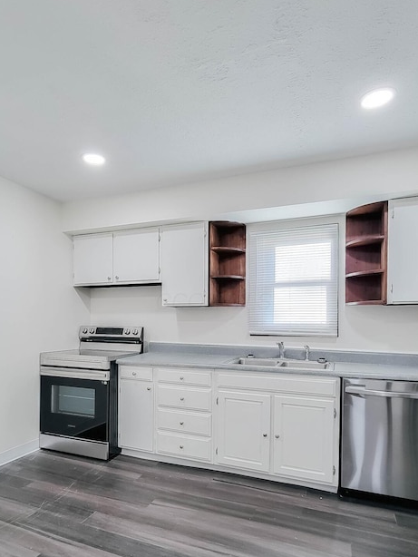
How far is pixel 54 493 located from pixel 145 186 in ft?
8.84

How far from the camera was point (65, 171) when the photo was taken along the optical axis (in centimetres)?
301

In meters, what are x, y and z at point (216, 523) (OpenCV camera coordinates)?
(0.05, 1.58, 2.07)

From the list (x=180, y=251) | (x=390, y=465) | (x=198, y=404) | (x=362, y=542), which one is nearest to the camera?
(x=362, y=542)

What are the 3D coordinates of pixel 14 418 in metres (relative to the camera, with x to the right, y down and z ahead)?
(-1.80, 1.31, 3.07)

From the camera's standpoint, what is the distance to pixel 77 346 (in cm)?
384

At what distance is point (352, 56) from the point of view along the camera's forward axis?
1.67 metres

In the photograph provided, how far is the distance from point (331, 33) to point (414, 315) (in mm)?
2217

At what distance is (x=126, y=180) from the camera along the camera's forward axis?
3.22m

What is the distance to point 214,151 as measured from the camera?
8.71 feet

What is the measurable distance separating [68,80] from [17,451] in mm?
3074

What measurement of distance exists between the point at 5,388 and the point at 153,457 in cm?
147

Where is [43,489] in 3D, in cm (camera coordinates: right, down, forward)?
(-126, 161, 249)

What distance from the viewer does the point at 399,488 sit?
7.30ft

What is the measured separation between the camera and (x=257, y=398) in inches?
104

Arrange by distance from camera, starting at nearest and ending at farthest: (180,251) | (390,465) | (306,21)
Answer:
1. (306,21)
2. (390,465)
3. (180,251)

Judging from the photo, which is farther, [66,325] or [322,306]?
[66,325]

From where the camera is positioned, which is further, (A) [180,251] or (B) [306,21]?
(A) [180,251]

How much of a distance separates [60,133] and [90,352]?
219 cm

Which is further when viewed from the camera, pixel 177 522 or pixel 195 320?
pixel 195 320

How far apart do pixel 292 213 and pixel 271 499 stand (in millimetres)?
2323

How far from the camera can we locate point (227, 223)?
3.38m

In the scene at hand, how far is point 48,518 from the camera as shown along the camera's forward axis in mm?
2123
